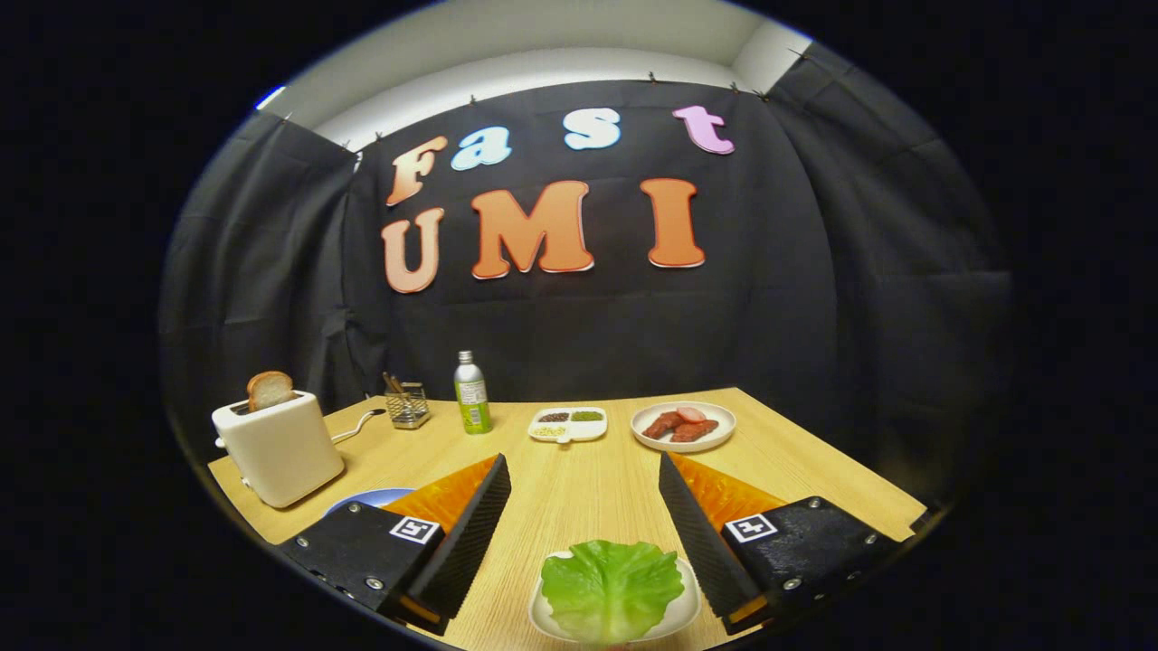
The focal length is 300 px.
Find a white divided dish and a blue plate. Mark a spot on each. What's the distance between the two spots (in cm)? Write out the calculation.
White divided dish: pixel (568, 423), depth ≈ 60.5 cm
Blue plate: pixel (375, 497), depth ≈ 27.9 cm
Gap across the image ≈ 27.0 cm
Depth gap = 60.5 − 27.9 = 32.6 cm
Distance = √(gap across the image² + depth gap²) = √(27.0² + 32.6²) = 42.3 cm
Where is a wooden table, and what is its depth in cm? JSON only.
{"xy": [579, 493], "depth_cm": 37.0}
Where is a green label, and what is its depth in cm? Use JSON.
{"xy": [471, 393], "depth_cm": 57.4}
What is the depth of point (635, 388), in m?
0.85
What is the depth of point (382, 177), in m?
0.88
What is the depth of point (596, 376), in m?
0.86
